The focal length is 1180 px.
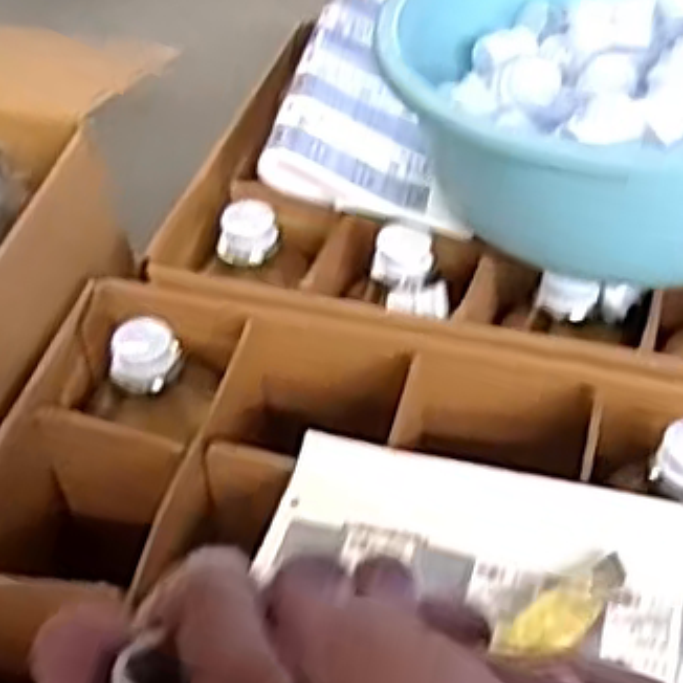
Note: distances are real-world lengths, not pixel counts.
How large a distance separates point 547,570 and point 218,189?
0.408m

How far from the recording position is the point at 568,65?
839mm

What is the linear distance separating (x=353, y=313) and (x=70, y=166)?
225mm

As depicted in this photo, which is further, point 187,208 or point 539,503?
point 187,208

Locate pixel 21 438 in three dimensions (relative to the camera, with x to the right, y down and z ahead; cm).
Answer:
(-19.9, 6.0, 74.5)

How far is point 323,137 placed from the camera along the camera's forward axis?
0.872 m

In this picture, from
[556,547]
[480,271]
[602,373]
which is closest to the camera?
[556,547]

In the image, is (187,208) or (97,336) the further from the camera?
(187,208)

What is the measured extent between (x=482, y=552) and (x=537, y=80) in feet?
1.122

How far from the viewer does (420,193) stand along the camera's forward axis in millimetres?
871

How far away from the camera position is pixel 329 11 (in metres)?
0.972

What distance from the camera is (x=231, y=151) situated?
92.3 cm

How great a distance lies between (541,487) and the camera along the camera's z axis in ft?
2.241

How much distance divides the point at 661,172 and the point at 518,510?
8.47 inches

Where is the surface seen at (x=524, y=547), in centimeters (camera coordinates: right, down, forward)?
(10.1, 11.3, 65.9)

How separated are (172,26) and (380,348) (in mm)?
1351

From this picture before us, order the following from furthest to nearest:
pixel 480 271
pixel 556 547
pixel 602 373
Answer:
pixel 480 271 > pixel 602 373 > pixel 556 547

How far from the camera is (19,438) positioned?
74.3 cm

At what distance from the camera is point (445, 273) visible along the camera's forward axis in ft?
2.726

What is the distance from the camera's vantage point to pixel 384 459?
698mm

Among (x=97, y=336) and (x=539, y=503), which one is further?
(x=97, y=336)

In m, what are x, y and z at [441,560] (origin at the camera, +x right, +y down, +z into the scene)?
(0.055, 0.119, 0.655)

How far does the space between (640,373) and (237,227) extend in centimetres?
30.2
